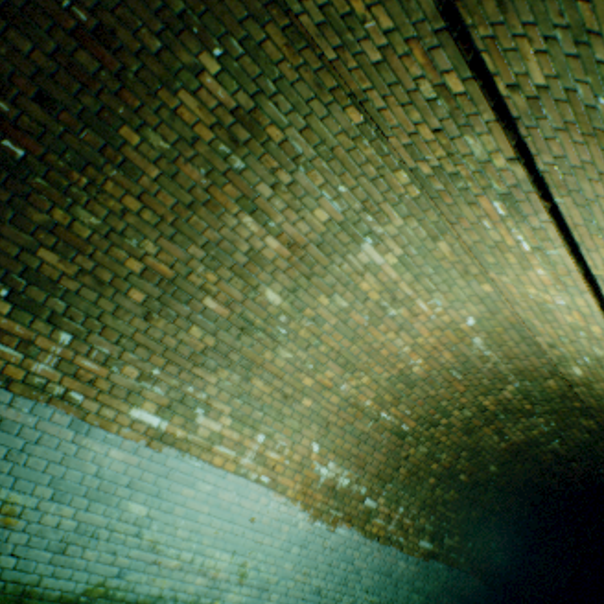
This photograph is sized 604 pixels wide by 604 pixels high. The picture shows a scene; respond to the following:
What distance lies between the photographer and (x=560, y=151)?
3.46 meters

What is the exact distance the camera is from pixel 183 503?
5292mm

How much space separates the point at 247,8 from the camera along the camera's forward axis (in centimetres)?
358

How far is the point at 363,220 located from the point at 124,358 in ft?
7.30

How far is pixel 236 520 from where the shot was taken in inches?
225

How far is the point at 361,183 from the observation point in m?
4.55

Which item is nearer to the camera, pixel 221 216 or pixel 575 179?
pixel 575 179

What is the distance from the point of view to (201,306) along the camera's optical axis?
16.6 ft

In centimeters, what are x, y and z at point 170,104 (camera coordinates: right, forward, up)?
(-84, 408, 126)

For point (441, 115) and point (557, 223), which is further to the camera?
point (557, 223)

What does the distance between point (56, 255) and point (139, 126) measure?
1.08 meters

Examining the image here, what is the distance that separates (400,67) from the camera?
3.37 metres

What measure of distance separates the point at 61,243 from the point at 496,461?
259 inches

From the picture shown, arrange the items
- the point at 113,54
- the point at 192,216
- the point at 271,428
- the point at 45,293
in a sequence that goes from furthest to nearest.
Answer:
1. the point at 271,428
2. the point at 192,216
3. the point at 45,293
4. the point at 113,54

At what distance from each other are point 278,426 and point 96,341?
6.91 ft

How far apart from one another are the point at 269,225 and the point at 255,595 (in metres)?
3.89

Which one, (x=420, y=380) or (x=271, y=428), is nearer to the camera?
(x=271, y=428)

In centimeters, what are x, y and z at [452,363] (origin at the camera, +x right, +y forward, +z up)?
(170, 649, -71)

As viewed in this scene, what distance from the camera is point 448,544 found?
844 cm

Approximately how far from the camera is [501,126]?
11.2ft

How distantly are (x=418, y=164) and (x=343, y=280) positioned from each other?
1555mm

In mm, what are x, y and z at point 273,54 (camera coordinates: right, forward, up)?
(-158, 3789, 1466)

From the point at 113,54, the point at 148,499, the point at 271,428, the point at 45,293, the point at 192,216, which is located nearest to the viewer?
the point at 113,54
